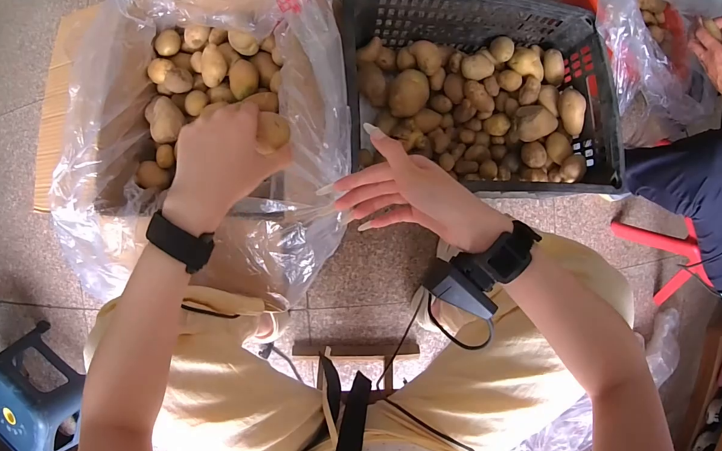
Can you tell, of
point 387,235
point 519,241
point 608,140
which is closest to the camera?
point 519,241

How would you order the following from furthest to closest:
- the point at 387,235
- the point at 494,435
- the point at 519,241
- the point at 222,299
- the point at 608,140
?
the point at 387,235, the point at 608,140, the point at 222,299, the point at 494,435, the point at 519,241

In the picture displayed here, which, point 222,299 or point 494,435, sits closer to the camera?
point 494,435

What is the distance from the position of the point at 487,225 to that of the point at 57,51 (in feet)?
2.32

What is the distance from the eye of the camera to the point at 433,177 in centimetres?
30.1

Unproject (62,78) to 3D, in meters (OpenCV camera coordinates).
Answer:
(-0.487, -0.248, 0.433)

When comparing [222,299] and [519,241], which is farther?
[222,299]

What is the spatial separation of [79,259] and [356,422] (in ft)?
1.54

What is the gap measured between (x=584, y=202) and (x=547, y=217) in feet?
0.43

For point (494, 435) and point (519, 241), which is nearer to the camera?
point (519, 241)

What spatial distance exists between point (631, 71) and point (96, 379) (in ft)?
2.92

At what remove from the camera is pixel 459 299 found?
309 millimetres

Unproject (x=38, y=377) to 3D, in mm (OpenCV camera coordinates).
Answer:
(-926, 469, 714)

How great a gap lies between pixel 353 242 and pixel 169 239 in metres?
0.55

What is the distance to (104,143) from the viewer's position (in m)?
0.45

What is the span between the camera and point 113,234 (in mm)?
442

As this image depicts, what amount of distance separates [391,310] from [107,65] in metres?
0.72

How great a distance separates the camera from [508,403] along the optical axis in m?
0.37

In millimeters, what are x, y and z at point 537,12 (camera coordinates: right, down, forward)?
(326, -367, 525)

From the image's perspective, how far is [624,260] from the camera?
2.757 ft

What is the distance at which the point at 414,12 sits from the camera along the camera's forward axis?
0.57m

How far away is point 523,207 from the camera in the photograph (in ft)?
2.63

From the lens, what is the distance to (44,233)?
72.1 cm
